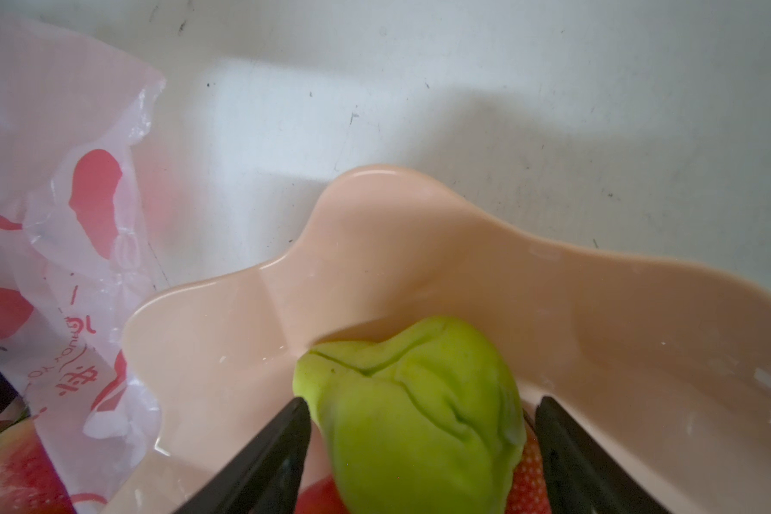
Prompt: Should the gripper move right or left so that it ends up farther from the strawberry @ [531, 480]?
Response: left

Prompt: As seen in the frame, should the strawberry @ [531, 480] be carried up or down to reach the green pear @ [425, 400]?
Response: up

